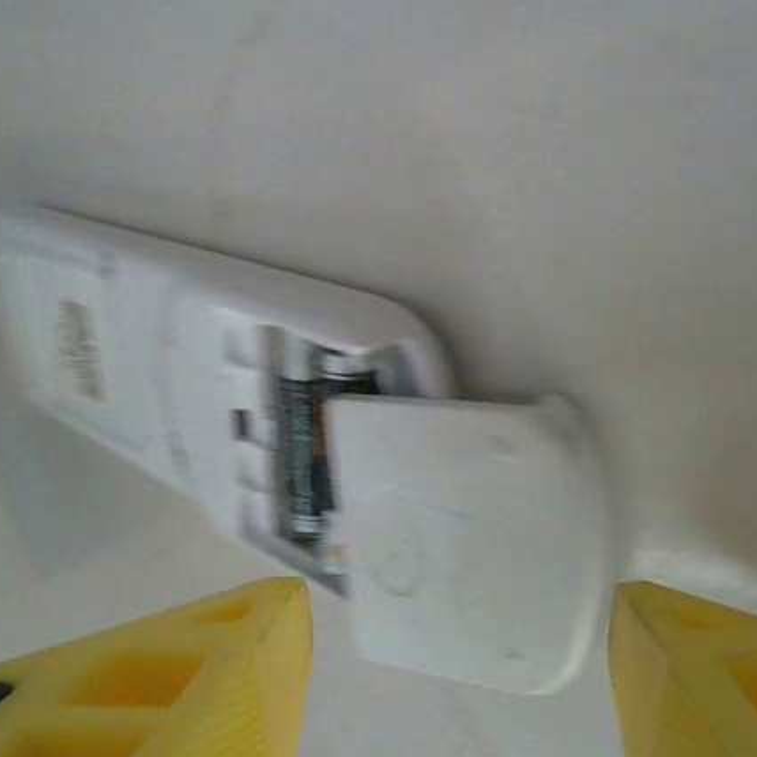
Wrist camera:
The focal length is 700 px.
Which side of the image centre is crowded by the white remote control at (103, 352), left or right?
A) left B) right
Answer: A
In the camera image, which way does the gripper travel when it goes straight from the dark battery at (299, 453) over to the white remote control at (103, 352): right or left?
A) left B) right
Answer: A
